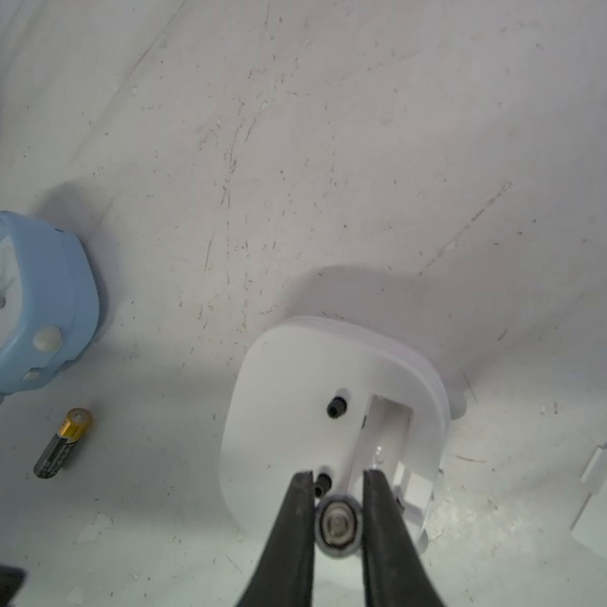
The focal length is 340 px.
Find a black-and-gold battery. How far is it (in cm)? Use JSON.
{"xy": [76, 422], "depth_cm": 21.6}
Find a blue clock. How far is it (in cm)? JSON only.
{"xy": [36, 327], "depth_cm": 18.2}
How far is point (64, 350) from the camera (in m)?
0.199
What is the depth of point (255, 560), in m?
0.187
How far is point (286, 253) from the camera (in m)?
0.184
